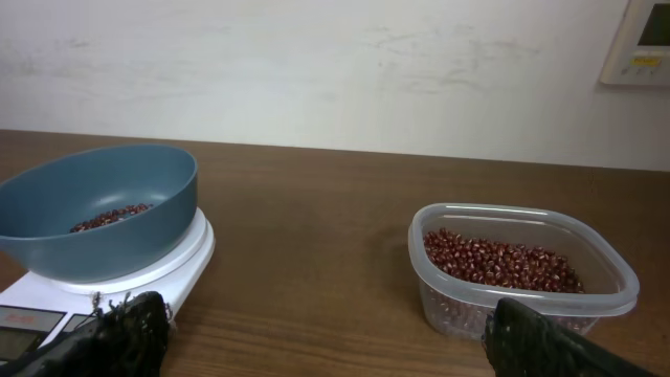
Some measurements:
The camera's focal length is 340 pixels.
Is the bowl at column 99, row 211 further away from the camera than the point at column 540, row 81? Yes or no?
No.
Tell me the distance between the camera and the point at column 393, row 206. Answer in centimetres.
46.6 cm.
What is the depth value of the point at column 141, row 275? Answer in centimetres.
29.1 cm.
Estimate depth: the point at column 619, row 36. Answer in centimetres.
47.8 cm.
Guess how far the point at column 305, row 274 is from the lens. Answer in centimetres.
34.9 cm.
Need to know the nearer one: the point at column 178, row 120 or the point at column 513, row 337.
The point at column 513, row 337.
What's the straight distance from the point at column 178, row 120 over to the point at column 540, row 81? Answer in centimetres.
63.3 cm.
